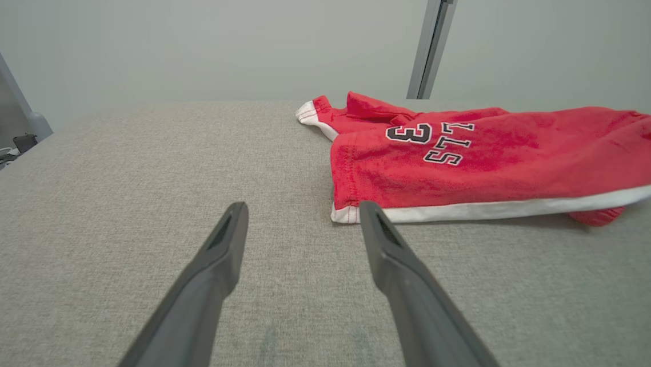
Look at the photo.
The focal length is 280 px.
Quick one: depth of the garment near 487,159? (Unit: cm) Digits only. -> 21.8
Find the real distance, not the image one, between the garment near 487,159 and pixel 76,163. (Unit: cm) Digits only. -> 38.0
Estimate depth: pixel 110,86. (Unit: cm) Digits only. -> 63.7
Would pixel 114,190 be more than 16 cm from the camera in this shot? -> Yes.
